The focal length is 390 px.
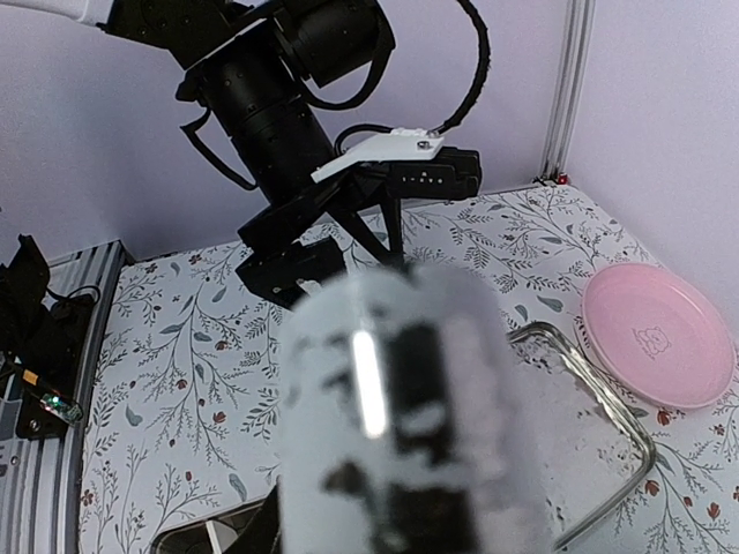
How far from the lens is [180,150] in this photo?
0.46 m

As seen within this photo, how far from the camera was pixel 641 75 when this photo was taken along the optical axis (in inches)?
15.84

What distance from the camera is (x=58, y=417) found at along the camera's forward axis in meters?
0.28

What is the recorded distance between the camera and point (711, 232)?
0.36 meters

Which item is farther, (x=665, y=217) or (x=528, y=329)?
(x=665, y=217)

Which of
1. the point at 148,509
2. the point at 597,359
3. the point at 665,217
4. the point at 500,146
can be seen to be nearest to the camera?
the point at 148,509

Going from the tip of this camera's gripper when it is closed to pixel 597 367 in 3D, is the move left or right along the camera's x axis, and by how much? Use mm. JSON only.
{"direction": "right", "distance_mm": 218}

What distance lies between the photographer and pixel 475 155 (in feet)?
0.68

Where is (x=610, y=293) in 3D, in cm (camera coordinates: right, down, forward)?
(27.1, 2.2, 39.0)

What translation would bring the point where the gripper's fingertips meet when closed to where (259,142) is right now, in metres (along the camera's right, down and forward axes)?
(-0.069, -0.133, 0.131)

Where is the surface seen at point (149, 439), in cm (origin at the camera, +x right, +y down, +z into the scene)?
(-19.6, 14.6, 29.0)

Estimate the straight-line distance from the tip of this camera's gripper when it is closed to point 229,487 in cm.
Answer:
23.5

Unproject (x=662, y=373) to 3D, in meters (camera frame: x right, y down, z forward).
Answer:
(0.292, 0.099, 0.312)

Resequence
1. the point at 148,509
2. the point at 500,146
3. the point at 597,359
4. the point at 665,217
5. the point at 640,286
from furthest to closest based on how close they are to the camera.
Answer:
the point at 500,146
the point at 665,217
the point at 640,286
the point at 597,359
the point at 148,509

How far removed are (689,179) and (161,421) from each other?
65.4cm

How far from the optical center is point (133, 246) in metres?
0.53

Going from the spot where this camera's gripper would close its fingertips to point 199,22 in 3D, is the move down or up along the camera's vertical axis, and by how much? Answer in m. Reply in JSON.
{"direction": "up", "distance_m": 0.189}

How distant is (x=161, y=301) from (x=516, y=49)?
23.34 inches

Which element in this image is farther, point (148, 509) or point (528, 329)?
point (528, 329)

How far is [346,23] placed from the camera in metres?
0.20

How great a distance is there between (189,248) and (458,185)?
0.48 meters

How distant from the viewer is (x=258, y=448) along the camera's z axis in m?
0.29

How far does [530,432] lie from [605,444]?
0.07 m

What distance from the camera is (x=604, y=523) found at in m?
0.23

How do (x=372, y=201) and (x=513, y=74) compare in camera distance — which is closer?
(x=372, y=201)

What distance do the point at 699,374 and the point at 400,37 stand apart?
1.736 feet

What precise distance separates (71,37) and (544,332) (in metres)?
0.64
